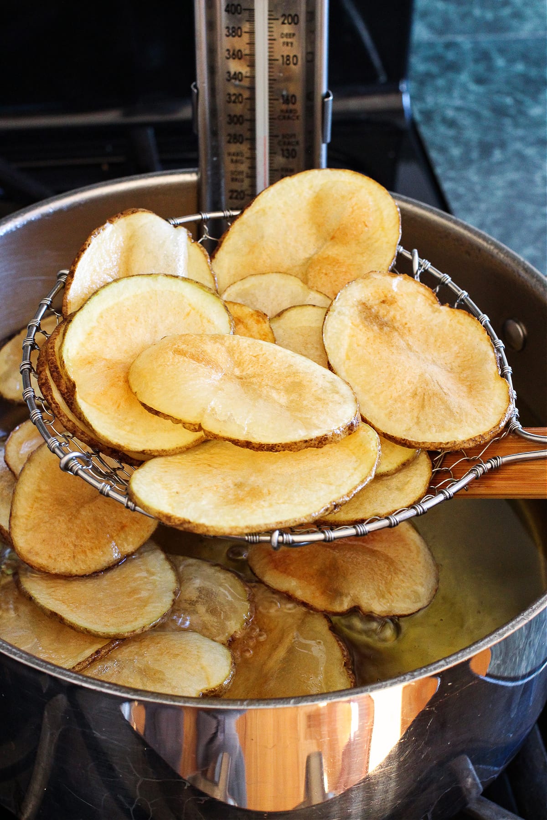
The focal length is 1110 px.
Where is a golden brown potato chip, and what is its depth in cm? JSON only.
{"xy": [253, 485], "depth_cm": 33.1}
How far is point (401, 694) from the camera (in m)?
0.30
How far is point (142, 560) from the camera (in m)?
0.41
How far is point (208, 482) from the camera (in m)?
0.33
